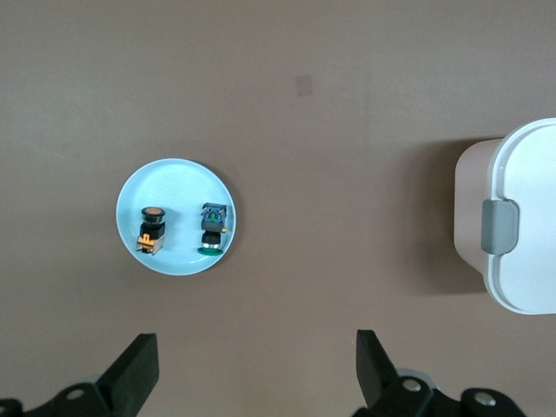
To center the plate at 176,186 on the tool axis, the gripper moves fifteen centimetres left and seven centimetres up.
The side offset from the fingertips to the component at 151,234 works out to eighteen centimetres left.
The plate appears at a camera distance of fifty-three centimetres.
